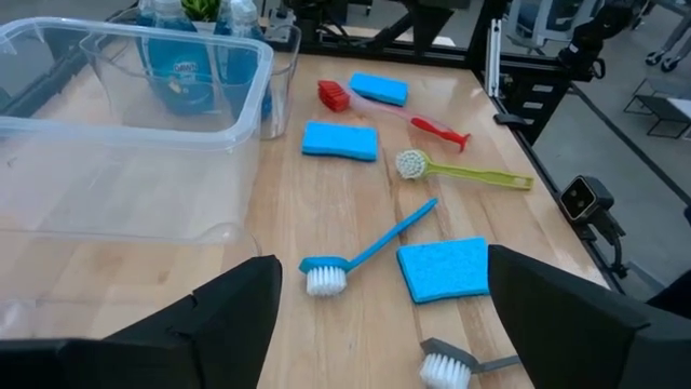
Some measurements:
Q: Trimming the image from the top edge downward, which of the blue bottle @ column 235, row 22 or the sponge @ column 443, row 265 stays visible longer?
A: The sponge
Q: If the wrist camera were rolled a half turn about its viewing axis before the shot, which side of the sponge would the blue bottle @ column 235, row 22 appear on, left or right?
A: Right
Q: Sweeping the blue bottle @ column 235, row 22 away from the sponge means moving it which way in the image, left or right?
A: Left
